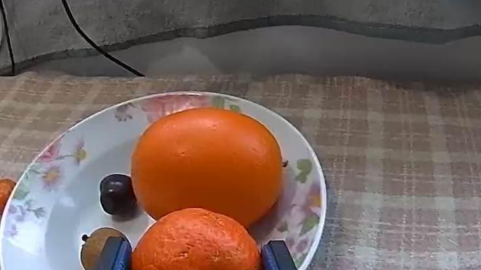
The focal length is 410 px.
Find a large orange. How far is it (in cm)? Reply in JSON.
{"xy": [205, 157], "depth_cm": 18.1}
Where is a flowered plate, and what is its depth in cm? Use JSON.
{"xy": [51, 208], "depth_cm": 23.5}
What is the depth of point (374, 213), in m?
0.212
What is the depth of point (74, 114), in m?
0.344
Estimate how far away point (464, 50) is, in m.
0.270
